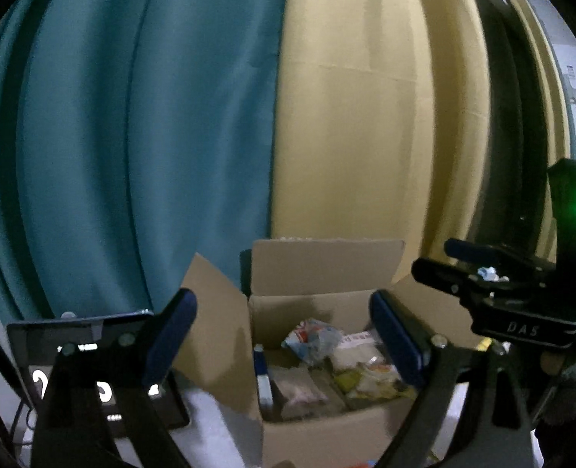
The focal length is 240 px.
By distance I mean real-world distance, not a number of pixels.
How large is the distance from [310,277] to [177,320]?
0.30 m

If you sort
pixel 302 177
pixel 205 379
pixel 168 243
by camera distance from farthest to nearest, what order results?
1. pixel 302 177
2. pixel 168 243
3. pixel 205 379

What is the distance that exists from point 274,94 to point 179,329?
291 millimetres

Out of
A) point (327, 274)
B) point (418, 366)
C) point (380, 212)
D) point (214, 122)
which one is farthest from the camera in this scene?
point (327, 274)

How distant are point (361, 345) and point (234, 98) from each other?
0.46 m

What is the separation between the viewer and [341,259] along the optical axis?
1.202 ft

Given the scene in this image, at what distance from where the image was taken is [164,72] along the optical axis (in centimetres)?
15.8

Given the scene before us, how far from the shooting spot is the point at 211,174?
28.4 cm

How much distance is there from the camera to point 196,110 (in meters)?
0.22

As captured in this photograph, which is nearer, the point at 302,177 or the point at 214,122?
the point at 214,122

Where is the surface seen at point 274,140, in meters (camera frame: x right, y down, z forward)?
(-0.017, -0.122, 0.292)

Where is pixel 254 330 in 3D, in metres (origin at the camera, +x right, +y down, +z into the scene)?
(-0.060, 0.173, 0.392)

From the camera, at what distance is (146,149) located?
0.18m

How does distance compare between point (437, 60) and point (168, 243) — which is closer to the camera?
point (168, 243)

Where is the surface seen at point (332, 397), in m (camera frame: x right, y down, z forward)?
(0.068, 0.244, 0.284)

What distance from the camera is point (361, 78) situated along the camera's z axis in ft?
0.82

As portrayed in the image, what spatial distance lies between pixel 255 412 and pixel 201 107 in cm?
32.7

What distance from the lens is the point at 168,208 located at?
218mm

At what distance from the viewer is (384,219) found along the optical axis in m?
0.35

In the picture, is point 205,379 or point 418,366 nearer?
point 418,366

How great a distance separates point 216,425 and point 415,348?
12.80 inches

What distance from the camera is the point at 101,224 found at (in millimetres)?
218

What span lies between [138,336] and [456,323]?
39.2 cm
